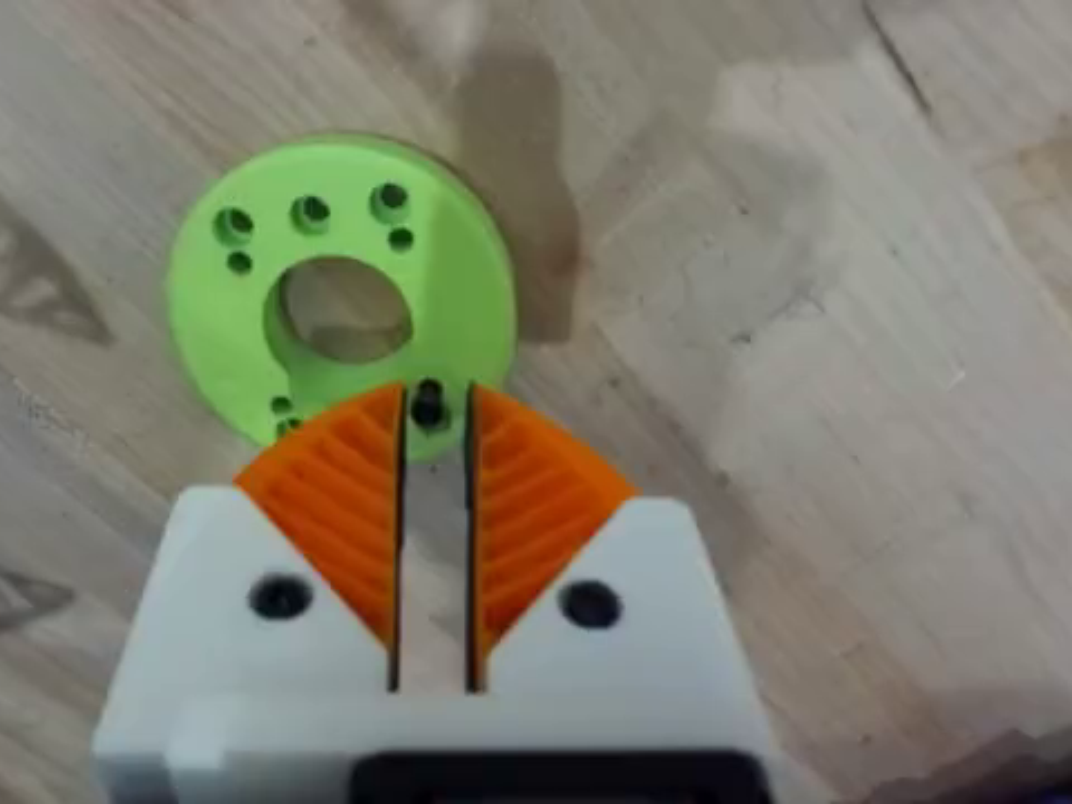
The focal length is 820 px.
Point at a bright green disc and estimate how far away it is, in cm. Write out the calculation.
Location: (349, 197)
Endpoints: (169, 275), (513, 310)
Size in pixels = √((513 − 169)² + (310 − 275)²) = 346 px
Real size ≈ 8.5 cm
Distance = focal length × real size ÷ size in pixels = 820 × 8.5 ÷ 346 = 20.1 cm
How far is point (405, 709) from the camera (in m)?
0.112
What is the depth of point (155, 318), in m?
0.227
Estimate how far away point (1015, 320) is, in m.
0.212
